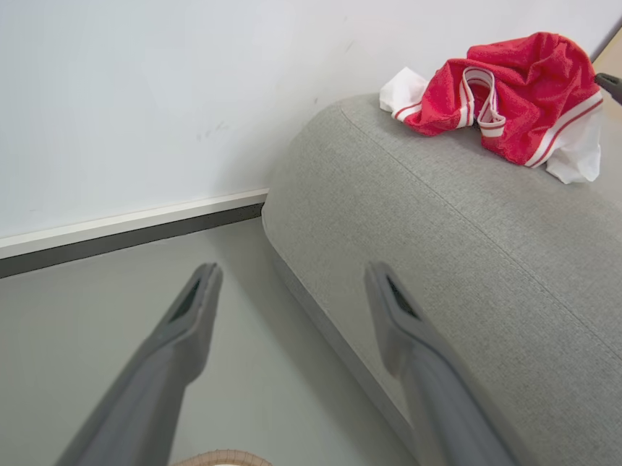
How much distance separates the camera from the spot at pixel x=204, y=206 in inches?
Answer: about 24.4 inches
Depth reading at the spot at pixel x=246, y=280 in inches?
Answer: about 24.5 inches
How far is the grey seat at x=508, y=272 from me, looking through this camera in inches?
Answer: about 13.1 inches
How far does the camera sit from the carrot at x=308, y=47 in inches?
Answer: I'd need a view that shows the carrot, and this one doesn't.
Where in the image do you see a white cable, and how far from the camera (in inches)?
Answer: The camera can't see the white cable from here.
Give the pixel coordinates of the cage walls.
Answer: I can't see the cage walls here.
